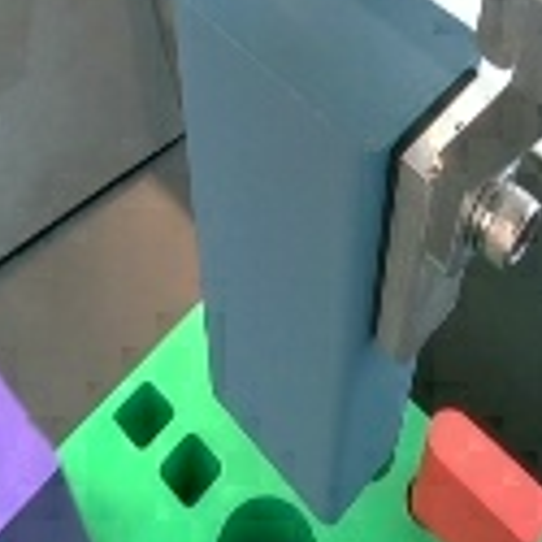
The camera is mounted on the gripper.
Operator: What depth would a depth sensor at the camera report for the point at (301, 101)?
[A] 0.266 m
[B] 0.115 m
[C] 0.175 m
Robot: [B]
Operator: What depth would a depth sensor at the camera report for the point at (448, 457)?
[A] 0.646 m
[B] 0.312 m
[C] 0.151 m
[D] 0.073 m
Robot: [B]
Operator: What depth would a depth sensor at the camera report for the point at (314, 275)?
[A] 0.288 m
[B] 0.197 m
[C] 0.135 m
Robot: [C]
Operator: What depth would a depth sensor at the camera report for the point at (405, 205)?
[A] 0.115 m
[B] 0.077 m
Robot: [A]
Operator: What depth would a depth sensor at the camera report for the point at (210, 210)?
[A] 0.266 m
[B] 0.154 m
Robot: [B]
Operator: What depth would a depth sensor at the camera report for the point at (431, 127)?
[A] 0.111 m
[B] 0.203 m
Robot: [A]
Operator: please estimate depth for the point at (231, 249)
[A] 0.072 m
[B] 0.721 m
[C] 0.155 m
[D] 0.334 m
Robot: [C]
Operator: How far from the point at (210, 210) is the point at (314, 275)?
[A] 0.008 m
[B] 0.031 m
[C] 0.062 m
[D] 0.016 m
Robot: [B]
